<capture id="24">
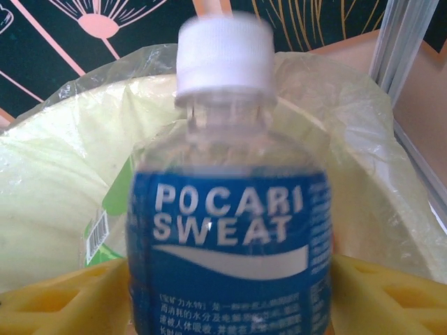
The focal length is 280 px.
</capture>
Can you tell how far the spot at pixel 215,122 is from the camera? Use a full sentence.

By my estimate, the spot at pixel 215,122 is 3.0 in from the camera.

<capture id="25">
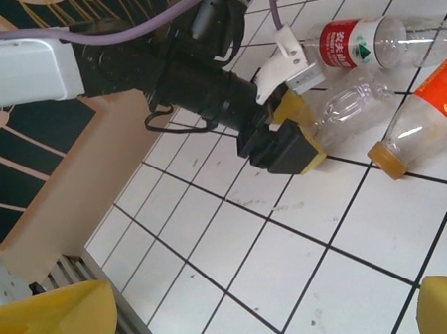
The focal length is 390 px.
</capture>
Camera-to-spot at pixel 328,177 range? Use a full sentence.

In this image, the depth of the spot at pixel 328,177 is roughly 17.9 in.

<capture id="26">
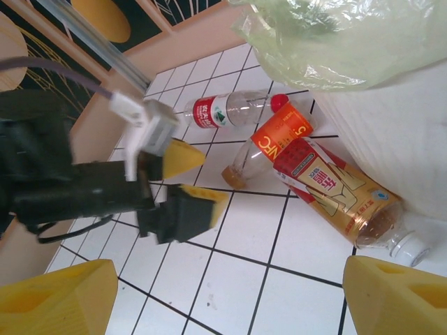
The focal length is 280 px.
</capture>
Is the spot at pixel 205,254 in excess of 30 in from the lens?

no

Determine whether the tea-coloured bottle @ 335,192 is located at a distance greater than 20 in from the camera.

no

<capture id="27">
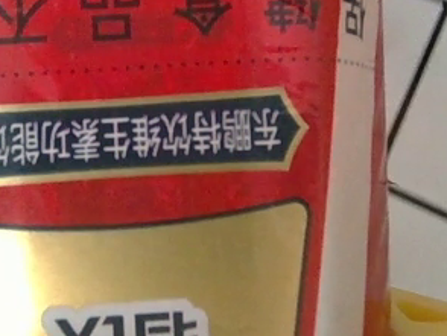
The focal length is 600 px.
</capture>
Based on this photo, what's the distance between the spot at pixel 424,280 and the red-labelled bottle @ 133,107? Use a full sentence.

As the crow flies, the spot at pixel 424,280 to the red-labelled bottle @ 133,107 is 8.9 in.

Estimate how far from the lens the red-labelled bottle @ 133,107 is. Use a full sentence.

The red-labelled bottle @ 133,107 is at a depth of 2.3 in.

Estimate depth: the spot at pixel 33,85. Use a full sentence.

The spot at pixel 33,85 appears at a camera distance of 2.3 in.

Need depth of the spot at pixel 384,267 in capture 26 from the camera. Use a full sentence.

The estimated depth of the spot at pixel 384,267 in capture 26 from the camera is 3.1 in.

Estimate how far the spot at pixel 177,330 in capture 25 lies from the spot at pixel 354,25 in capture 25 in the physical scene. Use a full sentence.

The 3D distance between the spot at pixel 354,25 in capture 25 and the spot at pixel 177,330 in capture 25 comes to 17.1 in.

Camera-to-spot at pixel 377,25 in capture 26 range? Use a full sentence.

Measured from the camera, the spot at pixel 377,25 in capture 26 is 4.4 in away.

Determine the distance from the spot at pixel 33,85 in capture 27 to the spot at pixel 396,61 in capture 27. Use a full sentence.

The distance from the spot at pixel 33,85 in capture 27 to the spot at pixel 396,61 in capture 27 is 10.0 in.

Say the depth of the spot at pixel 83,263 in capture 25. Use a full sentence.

The depth at the spot at pixel 83,263 in capture 25 is 30.7 in.

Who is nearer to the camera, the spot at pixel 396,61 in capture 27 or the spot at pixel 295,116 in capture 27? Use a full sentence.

Between the spot at pixel 295,116 in capture 27 and the spot at pixel 396,61 in capture 27, the nearer to the camera turns out to be the spot at pixel 295,116 in capture 27.

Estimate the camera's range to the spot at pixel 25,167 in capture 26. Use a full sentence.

The depth of the spot at pixel 25,167 in capture 26 is 8.7 in.

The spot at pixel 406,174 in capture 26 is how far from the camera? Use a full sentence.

The distance from the camera to the spot at pixel 406,174 in capture 26 comes out to 8.8 in.

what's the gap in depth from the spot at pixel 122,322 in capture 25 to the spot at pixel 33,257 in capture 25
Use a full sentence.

The distance from the camera to the spot at pixel 33,257 in capture 25 exceeds that to the spot at pixel 122,322 in capture 25 by 9.1 in.

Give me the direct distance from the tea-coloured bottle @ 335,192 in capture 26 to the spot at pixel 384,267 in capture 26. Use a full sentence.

distance from the tea-coloured bottle @ 335,192 in capture 26 to the spot at pixel 384,267 in capture 26 is roughly 8.6 in

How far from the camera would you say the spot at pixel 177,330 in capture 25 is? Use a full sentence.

From the lens, the spot at pixel 177,330 in capture 25 is about 19.4 in away.

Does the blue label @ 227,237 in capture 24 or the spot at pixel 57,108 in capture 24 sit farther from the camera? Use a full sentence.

Between the blue label @ 227,237 in capture 24 and the spot at pixel 57,108 in capture 24, the one lying at greater depth is the spot at pixel 57,108 in capture 24.

